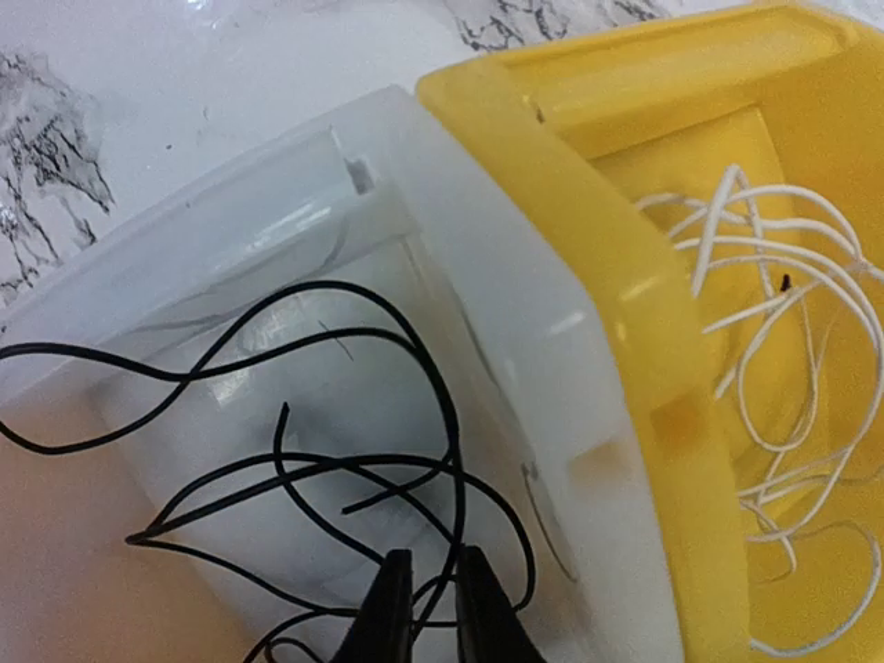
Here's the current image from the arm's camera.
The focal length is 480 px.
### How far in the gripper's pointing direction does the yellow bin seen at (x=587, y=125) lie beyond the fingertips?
The yellow bin seen at (x=587, y=125) is 20 mm ahead.

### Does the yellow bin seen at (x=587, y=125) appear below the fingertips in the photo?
No.

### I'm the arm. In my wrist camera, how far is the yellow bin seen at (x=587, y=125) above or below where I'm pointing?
I'd say 86 mm up.

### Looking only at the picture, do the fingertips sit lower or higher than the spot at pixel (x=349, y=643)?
The fingertips are higher in the picture.

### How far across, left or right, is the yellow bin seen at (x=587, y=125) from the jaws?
Roughly 26 mm right for the yellow bin seen at (x=587, y=125).

